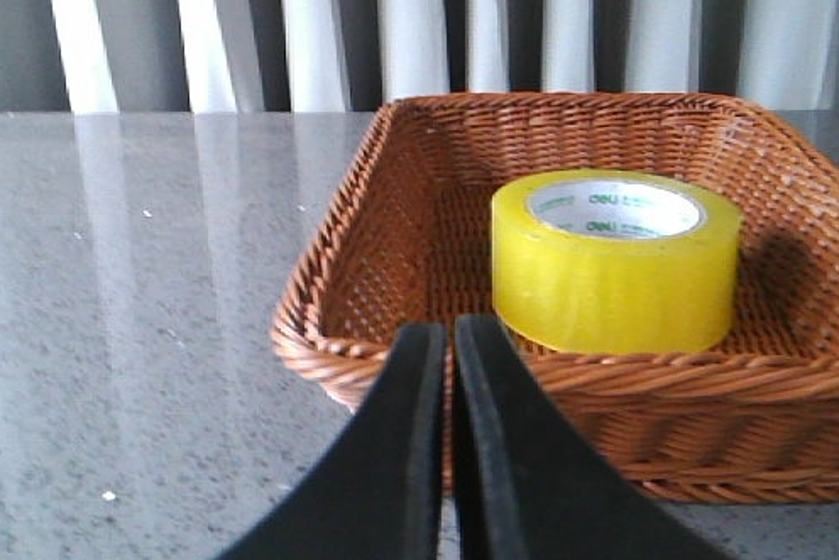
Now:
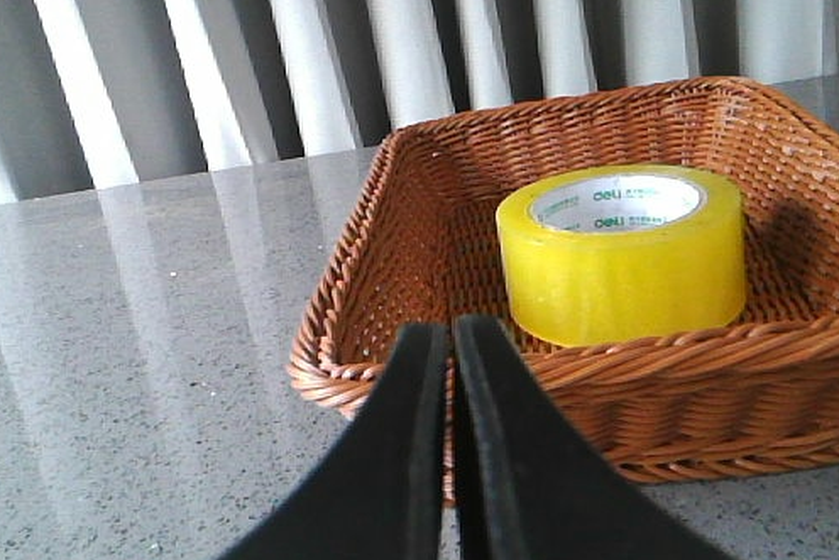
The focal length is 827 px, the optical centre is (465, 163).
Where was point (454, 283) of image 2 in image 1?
[436, 265]
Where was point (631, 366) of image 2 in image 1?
[626, 380]
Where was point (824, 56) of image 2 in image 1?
[823, 88]
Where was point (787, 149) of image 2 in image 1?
[786, 179]
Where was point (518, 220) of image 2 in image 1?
[514, 212]
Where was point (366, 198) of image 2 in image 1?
[360, 166]
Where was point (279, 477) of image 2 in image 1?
[245, 441]
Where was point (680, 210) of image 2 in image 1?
[678, 226]
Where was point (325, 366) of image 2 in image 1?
[311, 336]
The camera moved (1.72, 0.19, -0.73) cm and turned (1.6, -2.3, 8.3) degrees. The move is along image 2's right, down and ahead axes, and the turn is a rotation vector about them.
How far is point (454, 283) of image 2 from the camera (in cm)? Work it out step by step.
In image 1: (436, 265)
Lens distortion: small
Corrected for the turn = (436, 265) rotated by (-1.6, 2.3, -8.3) degrees = (486, 289)
Parallax in x = 486 - 454 = 32 px
Pixels from centre = 486 - 465 = 21 px
Depth = (focal length * move right - pixels from centre * move ahead) / parallax = (827 * 1.72 - 21 * (-0.73)) / 32 = (1422.44 - (-15.33)) / 32 = 1437.77 / 32 = 44.9 cm
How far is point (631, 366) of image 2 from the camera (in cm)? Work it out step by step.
In image 1: (626, 380)
Lens distortion: small
Corrected for the turn = (626, 380) rotated by (-1.6, 2.3, -8.3) degrees = (694, 379)
Parallax in x = 694 - 631 = 63 px
Pixels from centre = 694 - 465 = 229 px
Depth = (focal length * move right - pixels from centre * move ahead) / parallax = (827 * 1.72 - 229 * (-0.73)) / 63 = (1422.44 - (-167.17)) / 63 = 1589.61 / 63 = 25.2 cm
